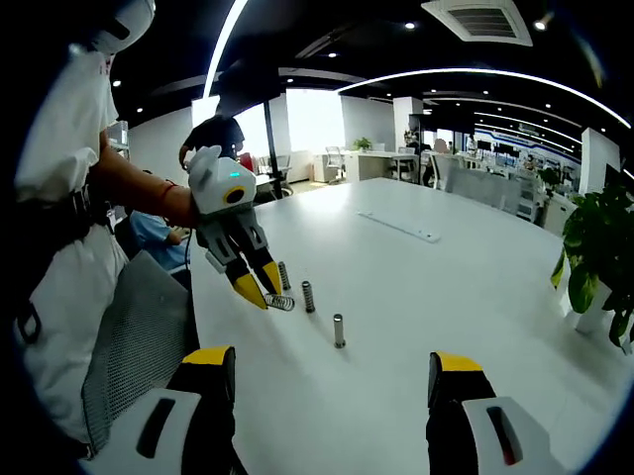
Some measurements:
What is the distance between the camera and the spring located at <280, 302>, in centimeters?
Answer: 23.4cm
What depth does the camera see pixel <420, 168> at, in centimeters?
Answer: 352.9cm
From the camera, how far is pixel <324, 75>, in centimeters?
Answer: 339.6cm
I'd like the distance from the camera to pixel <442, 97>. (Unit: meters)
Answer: 3.921m
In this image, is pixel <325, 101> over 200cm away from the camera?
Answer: yes
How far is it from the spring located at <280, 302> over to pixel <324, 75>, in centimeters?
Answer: 506.6cm
